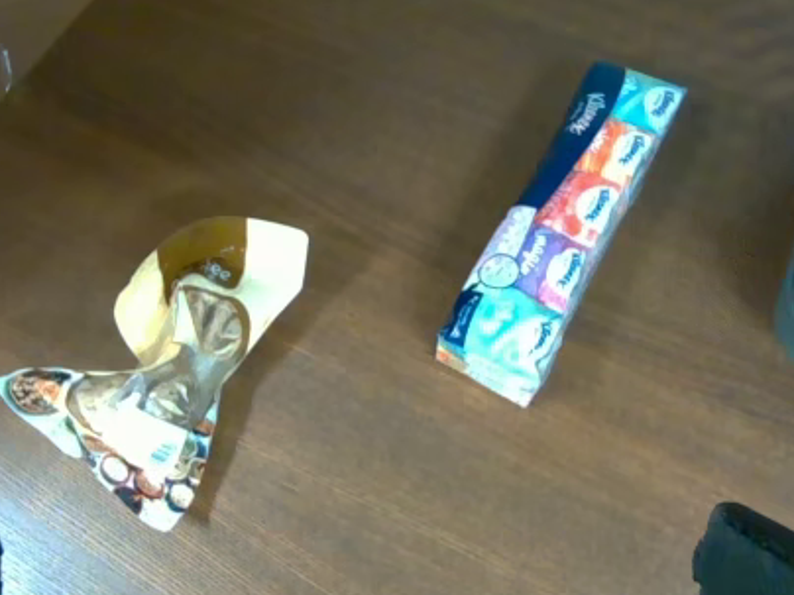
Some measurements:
Query: Would pushing the colourful tissue pack located at [502, 334] to the right, as seen from the camera, move it toward the wrapper located at [126, 419]?
Result: no
Query: Would the wrapper located at [126, 419] be right of centre in a horizontally flipped copy of this image?
Result: yes
